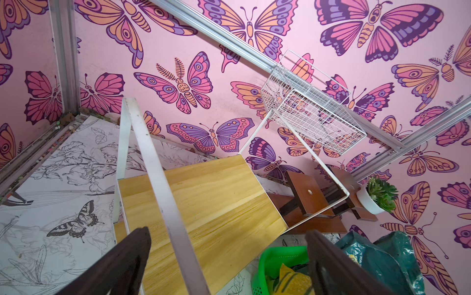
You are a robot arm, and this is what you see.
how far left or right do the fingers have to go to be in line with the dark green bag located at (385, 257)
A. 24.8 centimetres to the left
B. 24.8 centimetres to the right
B

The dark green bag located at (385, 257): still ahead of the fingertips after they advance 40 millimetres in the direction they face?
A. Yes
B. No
A

